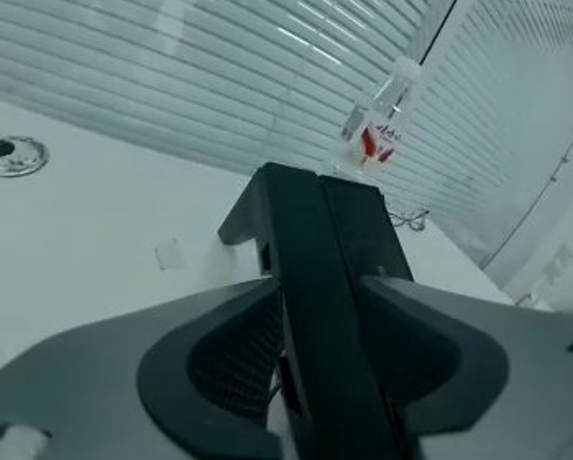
Depth-wise, point (201, 127) exceeds point (97, 196) by 3.8 inches.
Comparing point (288, 107) with point (273, 68), the object at greater depth is point (288, 107).
The photo places point (511, 22) at a depth of 10.3 inches.
Measured point to point, point (201, 127) and point (373, 81) are 10.7 inches apart.
In the real scene, point (288, 107) and point (97, 196) are separated by 10.3 inches, point to point.
